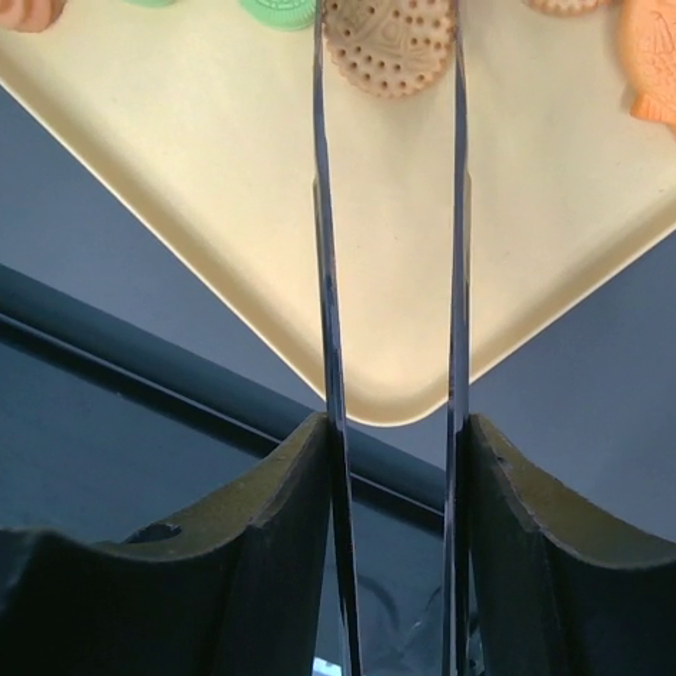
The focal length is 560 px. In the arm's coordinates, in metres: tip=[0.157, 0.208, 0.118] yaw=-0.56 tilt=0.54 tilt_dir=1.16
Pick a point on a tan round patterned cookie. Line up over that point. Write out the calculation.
Tan round patterned cookie: at (390, 46)
Where the gripper would land: (423, 312)
Error right in the picture ≈ -0.014 m
Error up in the picture ≈ 0.105 m
Picture right, in the arm's axes = (cos(yaw), sin(yaw)) = (cos(-0.56), sin(-0.56)) = (0.847, -0.531)
Picture up, in the arm's axes = (-sin(yaw), cos(yaw)) = (0.531, 0.847)
Move = error right · picture right + error up · picture up = -0.014 · (0.847, -0.531) + 0.105 · (0.531, 0.847) = (0.044, 0.096) m
Goal = tip + move = (0.157, 0.208) + (0.044, 0.096) = (0.201, 0.304) m
Length of the move = √(0.044² + 0.096²) = 0.106 m
Lined up already (within 0.02 m)? 0.106 ≥ 0.02, so no
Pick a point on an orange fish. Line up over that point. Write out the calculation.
Orange fish: at (669, 39)
Where the gripper would land: (423, 312)
Error right in the picture ≈ 0.081 m
Error up in the picture ≈ 0.105 m
Picture right, in the arm's axes = (cos(yaw), sin(yaw)) = (cos(-0.56), sin(-0.56)) = (0.847, -0.531)
Picture up, in the arm's axes = (-sin(yaw), cos(yaw)) = (0.531, 0.847)
Move = error right · picture right + error up · picture up = 0.081 · (0.847, -0.531) + 0.105 · (0.531, 0.847) = (0.124, 0.046) m
Goal = tip + move = (0.157, 0.208) + (0.124, 0.046) = (0.281, 0.254) m
Length of the move = √(0.124² + 0.046²) = 0.132 m
Lined up already (within 0.02 m)? 0.132 ≥ 0.02, so no
